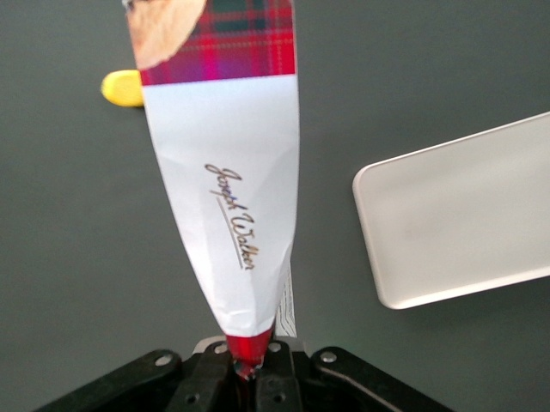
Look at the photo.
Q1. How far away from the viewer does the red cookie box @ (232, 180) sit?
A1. 0.091 meters

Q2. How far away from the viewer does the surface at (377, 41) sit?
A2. 0.481 meters

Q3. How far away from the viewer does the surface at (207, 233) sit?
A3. 0.095 meters

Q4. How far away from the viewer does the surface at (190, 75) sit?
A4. 0.077 meters

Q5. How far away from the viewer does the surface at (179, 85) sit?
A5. 0.077 meters

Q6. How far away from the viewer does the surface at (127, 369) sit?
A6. 0.104 meters

